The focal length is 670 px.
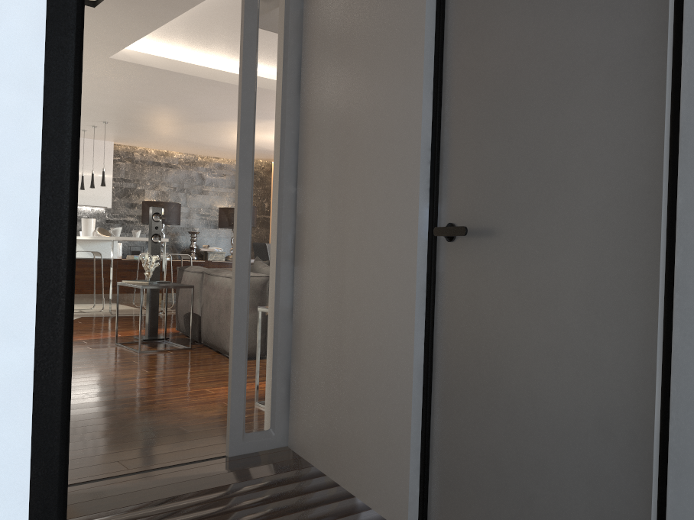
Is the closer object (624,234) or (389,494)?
(624,234)

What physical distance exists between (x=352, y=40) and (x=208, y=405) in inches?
89.7

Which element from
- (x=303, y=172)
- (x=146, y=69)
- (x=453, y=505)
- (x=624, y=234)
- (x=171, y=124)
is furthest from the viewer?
(x=171, y=124)

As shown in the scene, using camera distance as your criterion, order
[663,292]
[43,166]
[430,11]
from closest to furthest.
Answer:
[43,166] → [663,292] → [430,11]

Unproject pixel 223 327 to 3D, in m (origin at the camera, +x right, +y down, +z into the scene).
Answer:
(-0.98, 0.54, 5.60)

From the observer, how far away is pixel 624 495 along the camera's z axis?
1405 millimetres

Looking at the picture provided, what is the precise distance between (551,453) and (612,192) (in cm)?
66

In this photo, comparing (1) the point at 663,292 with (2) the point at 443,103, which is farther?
(2) the point at 443,103

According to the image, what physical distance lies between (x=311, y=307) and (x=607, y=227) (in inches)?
64.6

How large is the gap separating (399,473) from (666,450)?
4.01ft

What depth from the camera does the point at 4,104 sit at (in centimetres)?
44

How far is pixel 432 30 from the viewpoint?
6.99 feet

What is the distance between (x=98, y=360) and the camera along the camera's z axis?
18.0 feet

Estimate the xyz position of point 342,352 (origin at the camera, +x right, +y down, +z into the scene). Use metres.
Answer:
(-0.01, 0.36, 2.61)

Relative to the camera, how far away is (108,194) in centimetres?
1102

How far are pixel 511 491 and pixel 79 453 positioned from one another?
2.02 meters

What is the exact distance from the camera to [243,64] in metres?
2.95

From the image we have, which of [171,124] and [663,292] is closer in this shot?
[663,292]

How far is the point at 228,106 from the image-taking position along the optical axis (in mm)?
7805

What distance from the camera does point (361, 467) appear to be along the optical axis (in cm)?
244

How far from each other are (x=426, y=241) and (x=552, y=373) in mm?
669

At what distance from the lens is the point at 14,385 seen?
1.48 ft

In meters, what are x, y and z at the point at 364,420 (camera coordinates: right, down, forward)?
(0.06, 0.58, 2.43)
